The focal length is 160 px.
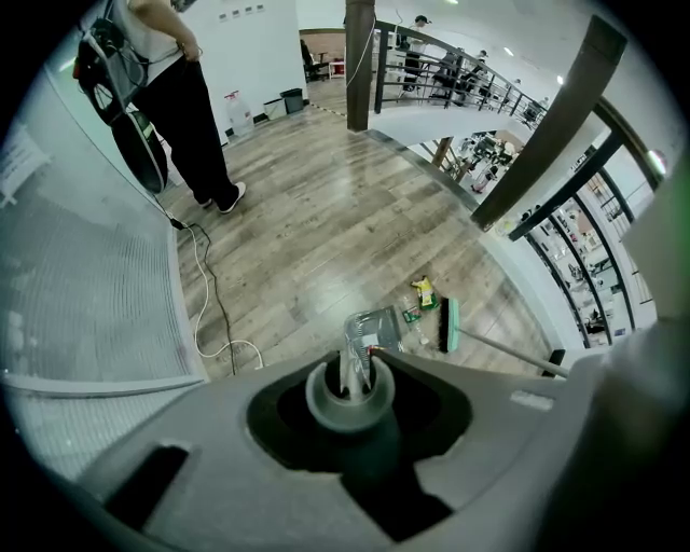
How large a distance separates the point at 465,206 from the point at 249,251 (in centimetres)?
145.7

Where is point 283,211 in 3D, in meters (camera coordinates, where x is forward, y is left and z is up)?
(0.950, 0.417, 0.390)

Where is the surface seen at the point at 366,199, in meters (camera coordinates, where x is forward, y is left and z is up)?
(0.971, -0.108, 0.465)

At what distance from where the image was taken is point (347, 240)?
0.87 m

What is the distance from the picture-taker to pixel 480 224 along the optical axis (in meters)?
0.89

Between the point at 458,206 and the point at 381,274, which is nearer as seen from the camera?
the point at 381,274

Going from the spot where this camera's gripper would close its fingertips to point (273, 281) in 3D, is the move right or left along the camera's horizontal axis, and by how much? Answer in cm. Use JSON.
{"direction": "left", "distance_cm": 39.9}

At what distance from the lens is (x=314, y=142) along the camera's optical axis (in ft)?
4.05

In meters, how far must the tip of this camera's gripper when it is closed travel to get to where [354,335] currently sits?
0.64

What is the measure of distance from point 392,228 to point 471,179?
18.331 feet

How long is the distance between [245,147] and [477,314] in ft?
8.03

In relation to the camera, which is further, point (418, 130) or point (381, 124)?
point (418, 130)

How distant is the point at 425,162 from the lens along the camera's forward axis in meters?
1.13

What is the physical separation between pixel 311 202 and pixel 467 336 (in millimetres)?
1179

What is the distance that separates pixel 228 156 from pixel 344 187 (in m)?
1.43

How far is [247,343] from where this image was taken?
2.256 ft

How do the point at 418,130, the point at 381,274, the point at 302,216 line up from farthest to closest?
the point at 418,130
the point at 302,216
the point at 381,274

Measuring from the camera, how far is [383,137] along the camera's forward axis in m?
1.26

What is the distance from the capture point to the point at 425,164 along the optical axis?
1.12 metres

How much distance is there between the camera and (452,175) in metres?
3.54

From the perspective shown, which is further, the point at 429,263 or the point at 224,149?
the point at 224,149

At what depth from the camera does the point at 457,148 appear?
4.16 metres

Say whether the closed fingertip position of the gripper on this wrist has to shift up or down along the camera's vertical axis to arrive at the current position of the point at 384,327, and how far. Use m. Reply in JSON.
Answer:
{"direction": "down", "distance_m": 0.195}

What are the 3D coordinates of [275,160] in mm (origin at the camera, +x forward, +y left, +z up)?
(1159, 630, 974)

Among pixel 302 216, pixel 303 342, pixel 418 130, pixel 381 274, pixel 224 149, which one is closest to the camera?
pixel 303 342

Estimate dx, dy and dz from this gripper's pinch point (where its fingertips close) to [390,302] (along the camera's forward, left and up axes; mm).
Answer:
(646, -192, -86)

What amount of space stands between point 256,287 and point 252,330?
223 mm
